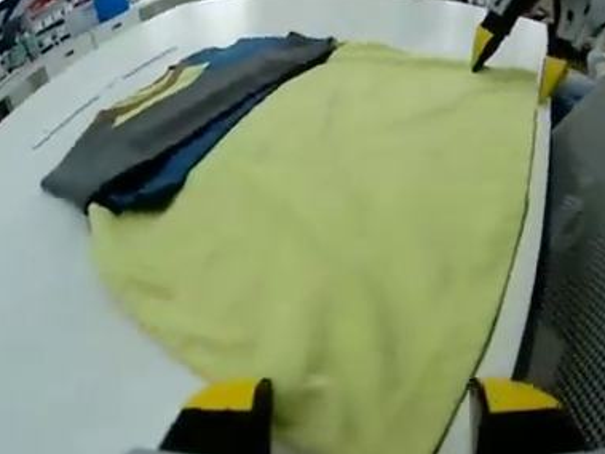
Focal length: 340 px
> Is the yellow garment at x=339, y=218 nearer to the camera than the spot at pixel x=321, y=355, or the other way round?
spot at pixel x=321, y=355
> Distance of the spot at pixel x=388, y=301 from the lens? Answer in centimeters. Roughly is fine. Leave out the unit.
14
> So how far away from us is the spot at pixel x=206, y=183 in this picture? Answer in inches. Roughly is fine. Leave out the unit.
9
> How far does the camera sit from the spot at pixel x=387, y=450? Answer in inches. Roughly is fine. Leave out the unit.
4
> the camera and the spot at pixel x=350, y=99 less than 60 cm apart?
yes
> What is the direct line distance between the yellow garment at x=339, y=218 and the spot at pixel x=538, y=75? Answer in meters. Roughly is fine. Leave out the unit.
0.29
